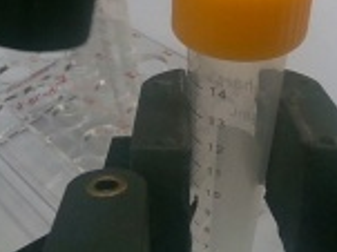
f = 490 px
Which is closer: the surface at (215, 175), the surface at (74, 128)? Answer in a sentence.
It looks like the surface at (215, 175) is nearer.
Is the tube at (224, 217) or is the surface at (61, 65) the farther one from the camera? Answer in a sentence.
That's the surface at (61, 65).
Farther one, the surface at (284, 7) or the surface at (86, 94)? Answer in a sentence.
That would be the surface at (86, 94).
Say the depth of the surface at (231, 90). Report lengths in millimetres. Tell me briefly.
Estimated at 78 mm.
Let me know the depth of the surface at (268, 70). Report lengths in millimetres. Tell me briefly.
76 mm or so.
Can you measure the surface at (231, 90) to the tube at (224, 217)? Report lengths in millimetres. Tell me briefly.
About 33 mm, straight-line.
